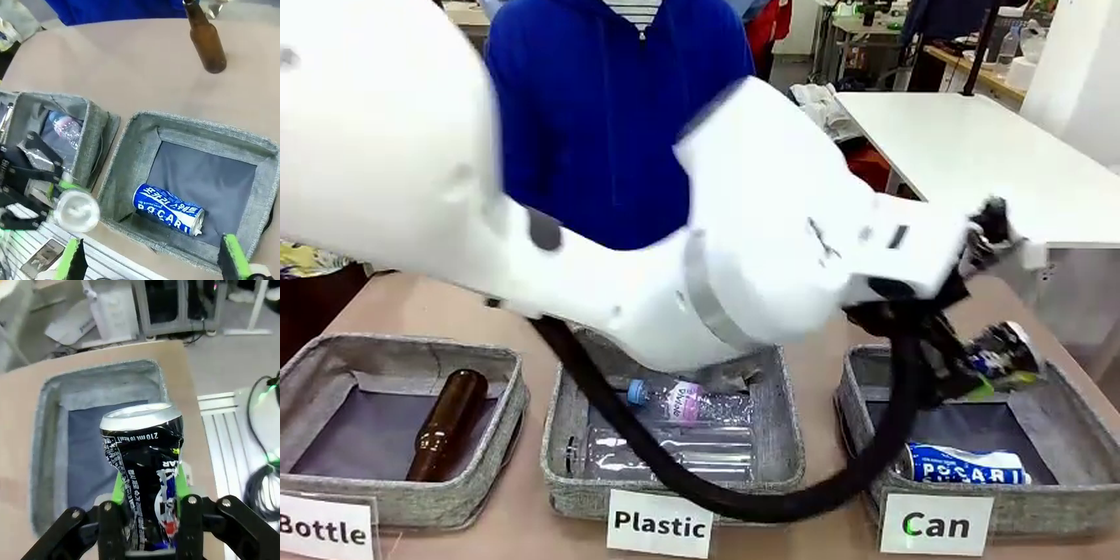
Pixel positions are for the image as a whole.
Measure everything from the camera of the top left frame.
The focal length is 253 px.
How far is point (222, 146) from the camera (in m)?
0.46
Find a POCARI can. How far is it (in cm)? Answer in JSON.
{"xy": [168, 208], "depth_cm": 43.9}
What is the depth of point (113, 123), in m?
0.59
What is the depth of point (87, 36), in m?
0.73
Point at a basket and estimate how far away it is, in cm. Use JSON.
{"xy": [200, 129], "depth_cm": 43.4}
